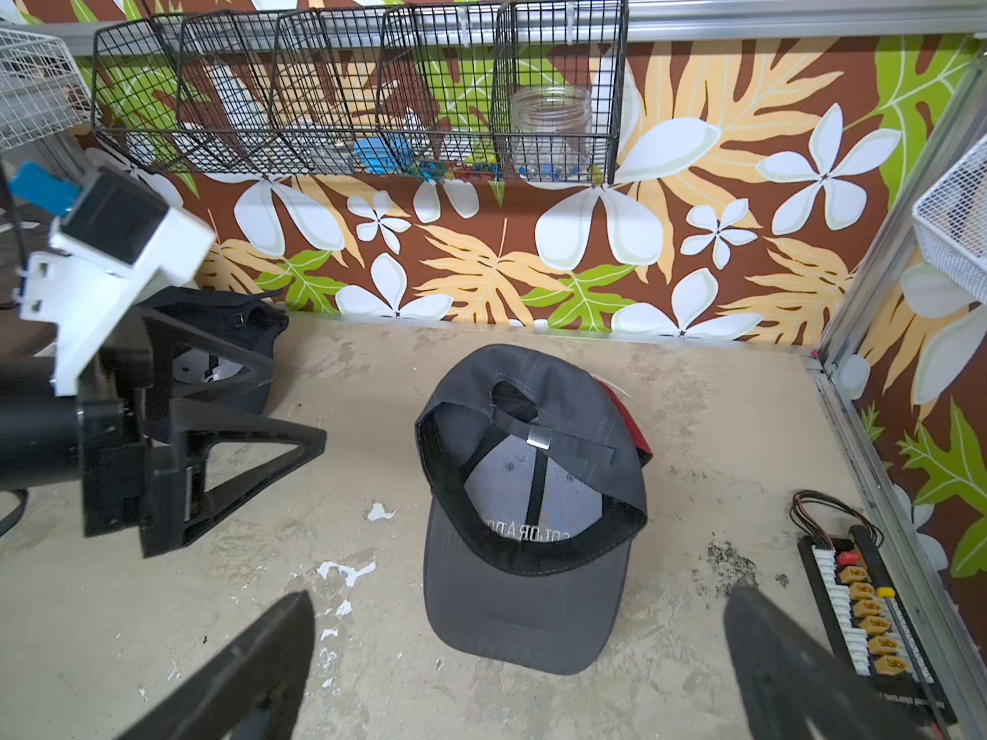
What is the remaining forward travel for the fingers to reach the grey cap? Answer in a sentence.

The forward offset of the grey cap from the gripper's fingertips along the gripper's axis is 0.238 m.

